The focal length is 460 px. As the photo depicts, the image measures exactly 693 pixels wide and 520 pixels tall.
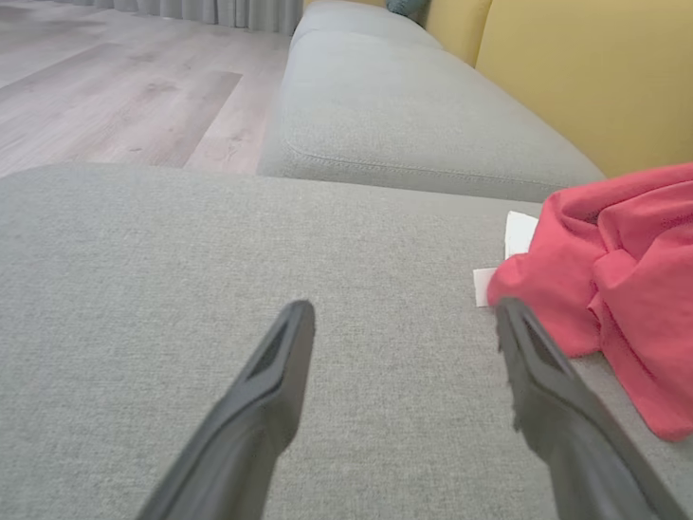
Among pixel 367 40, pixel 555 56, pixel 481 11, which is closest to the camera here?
pixel 555 56

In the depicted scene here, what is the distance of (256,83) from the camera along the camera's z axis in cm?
224.1

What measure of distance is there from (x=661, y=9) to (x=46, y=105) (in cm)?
178.2

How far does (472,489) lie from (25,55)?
102.43 inches

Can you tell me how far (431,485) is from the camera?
20.2 centimetres

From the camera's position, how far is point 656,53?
70.4 cm

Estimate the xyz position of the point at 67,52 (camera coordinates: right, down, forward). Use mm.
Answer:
(-1279, -956, 2279)

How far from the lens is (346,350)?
0.262 metres

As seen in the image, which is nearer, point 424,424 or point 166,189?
point 424,424

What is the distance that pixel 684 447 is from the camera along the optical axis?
0.730ft

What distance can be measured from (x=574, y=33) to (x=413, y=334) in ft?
3.235

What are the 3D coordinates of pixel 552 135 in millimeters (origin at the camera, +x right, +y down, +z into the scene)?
(388, -237, 841)

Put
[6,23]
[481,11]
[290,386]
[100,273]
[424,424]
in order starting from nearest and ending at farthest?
[290,386] → [424,424] → [100,273] → [481,11] → [6,23]

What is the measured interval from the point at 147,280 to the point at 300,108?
1.768 ft

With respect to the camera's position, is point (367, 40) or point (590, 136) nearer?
point (590, 136)

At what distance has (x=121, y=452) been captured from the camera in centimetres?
20.7

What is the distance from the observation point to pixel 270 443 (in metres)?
0.080

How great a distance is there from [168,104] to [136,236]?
1650 millimetres

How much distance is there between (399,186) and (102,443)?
1.703ft

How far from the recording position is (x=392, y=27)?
1.831 m

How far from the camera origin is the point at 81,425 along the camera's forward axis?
0.216 metres

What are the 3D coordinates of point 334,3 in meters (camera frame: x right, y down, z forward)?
(-0.059, -1.318, 2.420)
